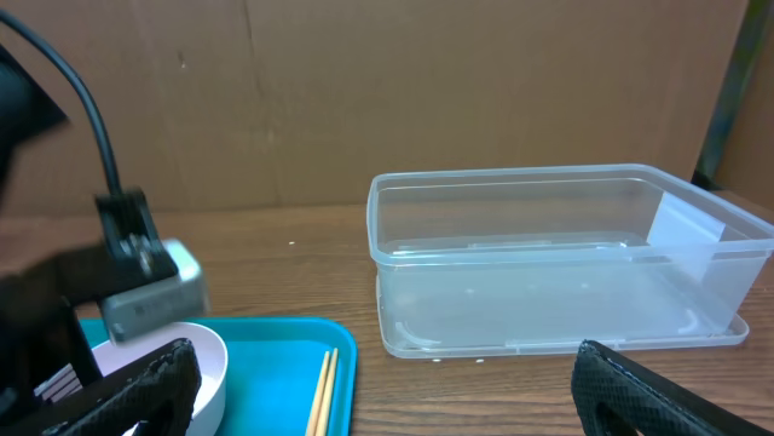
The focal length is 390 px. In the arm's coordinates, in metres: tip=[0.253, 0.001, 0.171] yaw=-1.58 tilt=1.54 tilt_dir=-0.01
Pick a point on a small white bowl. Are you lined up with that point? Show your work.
Small white bowl: pixel (114, 356)
Where the gripper would land if lowered vertically: below the image
Error right in the image ~ -0.207 m
Error up in the image ~ 0.143 m
Image right, in the arm's axes = (cos(yaw), sin(yaw)) = (cos(-1.58), sin(-1.58)) = (-0.009, -1.000)
Image up, in the arm's axes = (-sin(yaw), cos(yaw)) = (1.000, -0.009)
Move = error right * image right + error up * image up = -0.207 * (-0.009, -1.000) + 0.143 * (1.000, -0.009) = (0.145, 0.206) m
Target = tip + move = (0.253, 0.001) + (0.145, 0.206) = (0.398, 0.207) m
Length of the move = sqrt(0.145**2 + 0.206**2) = 0.252 m
Lined up (within 0.02 m)? 0.252 >= 0.02, so no
